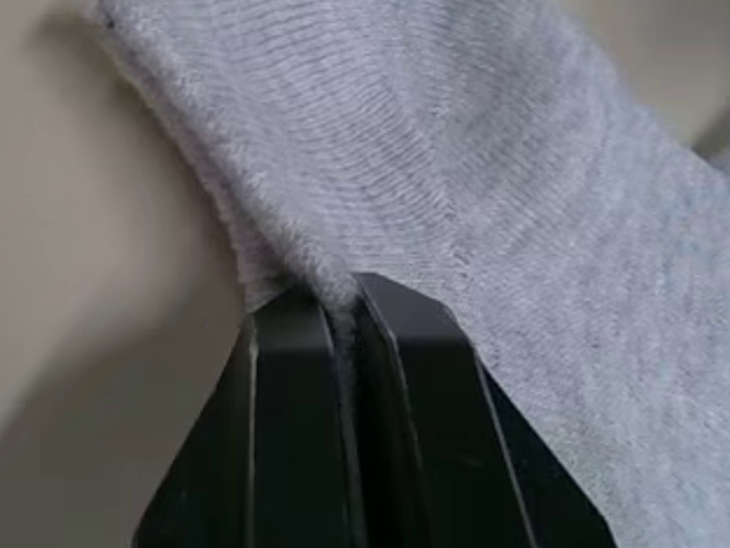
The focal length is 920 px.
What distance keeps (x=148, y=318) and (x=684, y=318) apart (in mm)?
73

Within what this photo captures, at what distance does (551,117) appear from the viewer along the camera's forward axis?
4.76 inches

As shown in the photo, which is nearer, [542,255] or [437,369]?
[437,369]

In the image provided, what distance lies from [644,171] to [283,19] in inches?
2.20

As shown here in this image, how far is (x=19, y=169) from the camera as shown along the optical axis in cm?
10.0

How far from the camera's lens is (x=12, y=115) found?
0.332ft

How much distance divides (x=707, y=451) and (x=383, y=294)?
2.51 inches

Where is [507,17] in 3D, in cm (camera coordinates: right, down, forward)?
(1.9, -3.4, 12.1)

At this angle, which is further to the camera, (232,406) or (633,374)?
(633,374)

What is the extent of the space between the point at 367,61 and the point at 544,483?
6.1 cm

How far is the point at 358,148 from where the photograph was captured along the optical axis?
4.23 inches

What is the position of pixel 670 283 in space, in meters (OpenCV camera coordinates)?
(0.042, 0.001, 0.130)

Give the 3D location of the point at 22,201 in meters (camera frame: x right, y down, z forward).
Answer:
(-0.038, -0.008, 0.099)

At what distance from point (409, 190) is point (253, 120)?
22 millimetres

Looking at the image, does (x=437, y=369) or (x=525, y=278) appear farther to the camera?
(x=525, y=278)

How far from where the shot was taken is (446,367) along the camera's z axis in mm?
76

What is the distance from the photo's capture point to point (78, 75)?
0.107 meters

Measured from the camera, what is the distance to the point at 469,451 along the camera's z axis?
0.069 m

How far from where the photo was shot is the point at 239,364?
7.5cm

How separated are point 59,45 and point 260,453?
0.064m

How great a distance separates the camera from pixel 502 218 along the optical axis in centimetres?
11.8
